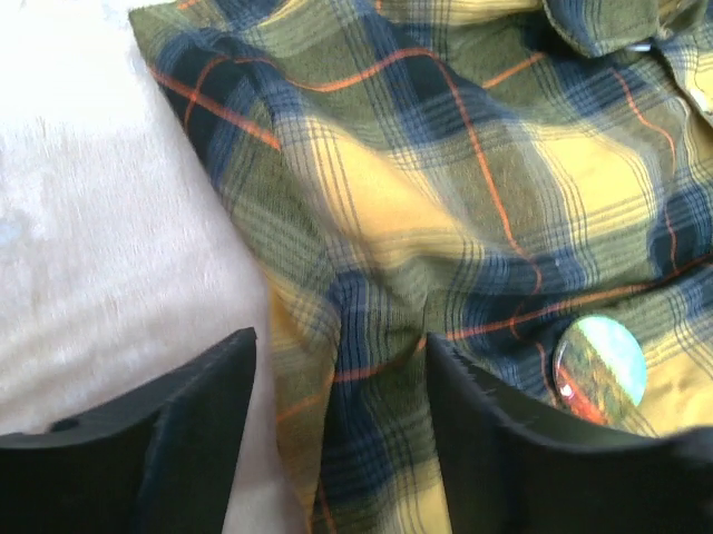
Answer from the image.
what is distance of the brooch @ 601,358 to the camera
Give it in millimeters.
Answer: 174 millimetres
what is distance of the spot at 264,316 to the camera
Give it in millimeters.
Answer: 175 millimetres
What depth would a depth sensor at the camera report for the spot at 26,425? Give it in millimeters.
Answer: 155 millimetres
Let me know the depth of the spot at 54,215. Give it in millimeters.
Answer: 168 millimetres
